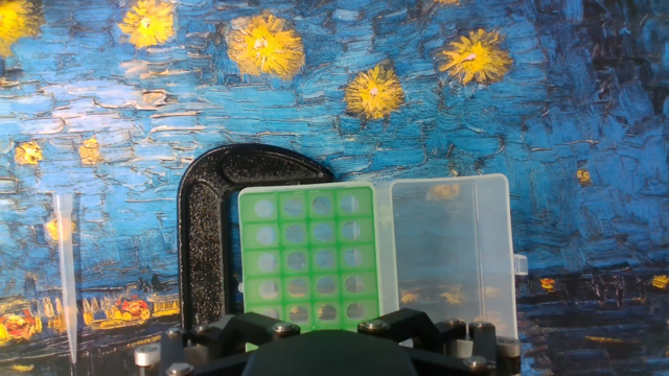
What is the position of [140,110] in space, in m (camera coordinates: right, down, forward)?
(-0.175, -0.065, 0.422)

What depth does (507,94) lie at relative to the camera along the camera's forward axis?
1.408ft

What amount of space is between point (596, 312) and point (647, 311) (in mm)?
48

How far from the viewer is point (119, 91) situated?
42.2 cm

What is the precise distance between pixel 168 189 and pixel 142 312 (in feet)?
0.368

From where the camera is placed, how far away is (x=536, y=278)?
429 mm

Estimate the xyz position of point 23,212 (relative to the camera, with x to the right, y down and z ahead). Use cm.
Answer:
(-27.9, 2.6, 42.1)

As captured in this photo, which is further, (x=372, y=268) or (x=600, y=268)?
(x=600, y=268)

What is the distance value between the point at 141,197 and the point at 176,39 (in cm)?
14.5

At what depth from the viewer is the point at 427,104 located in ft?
1.402

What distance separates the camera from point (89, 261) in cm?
42.2

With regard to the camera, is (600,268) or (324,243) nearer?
(324,243)

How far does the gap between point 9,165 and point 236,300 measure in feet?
0.768

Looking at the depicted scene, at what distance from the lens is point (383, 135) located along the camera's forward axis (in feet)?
1.399

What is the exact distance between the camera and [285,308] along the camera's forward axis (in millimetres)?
291

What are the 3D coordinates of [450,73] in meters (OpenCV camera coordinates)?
(0.102, -0.099, 0.428)

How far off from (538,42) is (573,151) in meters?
0.104

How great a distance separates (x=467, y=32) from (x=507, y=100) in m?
0.071

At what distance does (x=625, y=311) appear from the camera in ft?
1.410

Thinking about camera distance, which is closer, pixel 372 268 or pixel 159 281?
pixel 372 268

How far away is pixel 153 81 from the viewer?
42.3 centimetres
